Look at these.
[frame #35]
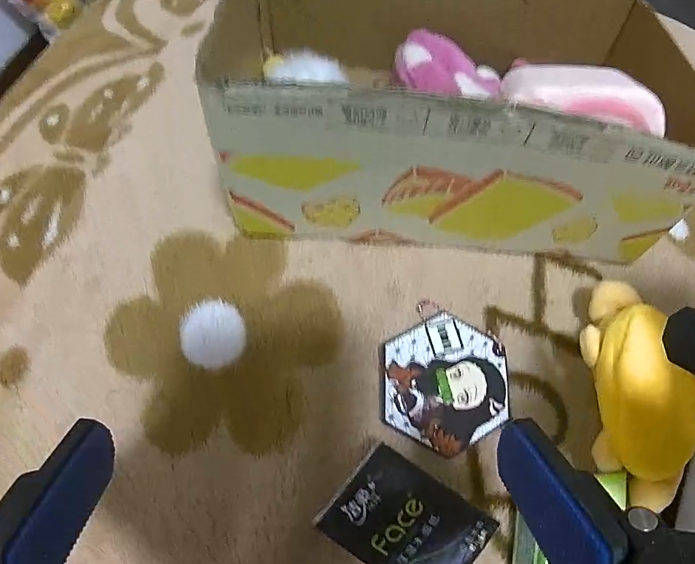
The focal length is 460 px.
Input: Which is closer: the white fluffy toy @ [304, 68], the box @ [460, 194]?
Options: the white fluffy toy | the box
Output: the box
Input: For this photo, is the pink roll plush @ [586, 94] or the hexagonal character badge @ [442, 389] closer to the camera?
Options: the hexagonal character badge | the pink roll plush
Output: the pink roll plush
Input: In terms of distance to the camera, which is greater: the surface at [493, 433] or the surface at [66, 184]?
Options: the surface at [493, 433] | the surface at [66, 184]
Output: the surface at [66, 184]
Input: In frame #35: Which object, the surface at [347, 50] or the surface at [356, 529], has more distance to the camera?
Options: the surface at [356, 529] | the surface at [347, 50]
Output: the surface at [347, 50]
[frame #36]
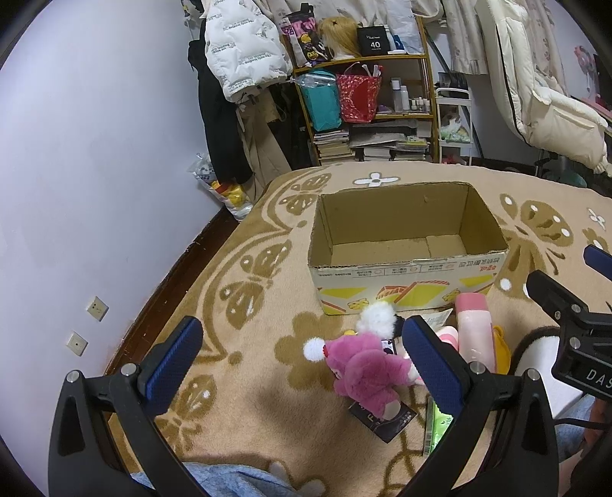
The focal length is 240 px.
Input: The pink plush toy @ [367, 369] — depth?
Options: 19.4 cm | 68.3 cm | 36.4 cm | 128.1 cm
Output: 19.4 cm
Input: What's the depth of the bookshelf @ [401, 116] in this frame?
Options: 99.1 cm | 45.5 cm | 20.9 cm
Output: 99.1 cm
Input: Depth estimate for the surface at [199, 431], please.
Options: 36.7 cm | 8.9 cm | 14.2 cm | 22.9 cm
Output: 22.9 cm
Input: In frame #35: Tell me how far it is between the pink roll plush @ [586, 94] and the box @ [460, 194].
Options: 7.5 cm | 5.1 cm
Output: 7.5 cm
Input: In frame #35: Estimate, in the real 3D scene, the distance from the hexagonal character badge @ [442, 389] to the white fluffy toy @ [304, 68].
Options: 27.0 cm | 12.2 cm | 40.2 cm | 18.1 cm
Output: 18.1 cm
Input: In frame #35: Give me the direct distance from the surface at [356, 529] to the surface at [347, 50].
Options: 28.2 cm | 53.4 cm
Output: 28.2 cm
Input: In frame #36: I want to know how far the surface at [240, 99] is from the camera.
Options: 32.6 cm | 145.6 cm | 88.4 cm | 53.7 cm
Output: 88.4 cm
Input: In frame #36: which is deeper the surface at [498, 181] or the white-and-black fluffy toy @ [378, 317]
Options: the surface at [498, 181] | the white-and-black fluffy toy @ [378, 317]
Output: the surface at [498, 181]
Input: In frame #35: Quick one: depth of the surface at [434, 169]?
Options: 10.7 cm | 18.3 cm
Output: 18.3 cm
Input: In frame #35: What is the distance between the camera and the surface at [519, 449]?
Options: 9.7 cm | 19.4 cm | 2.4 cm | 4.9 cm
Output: 9.7 cm
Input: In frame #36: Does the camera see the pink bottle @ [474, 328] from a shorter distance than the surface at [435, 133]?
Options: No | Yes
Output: Yes
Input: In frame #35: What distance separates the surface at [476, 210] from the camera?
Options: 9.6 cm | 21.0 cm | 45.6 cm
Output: 21.0 cm
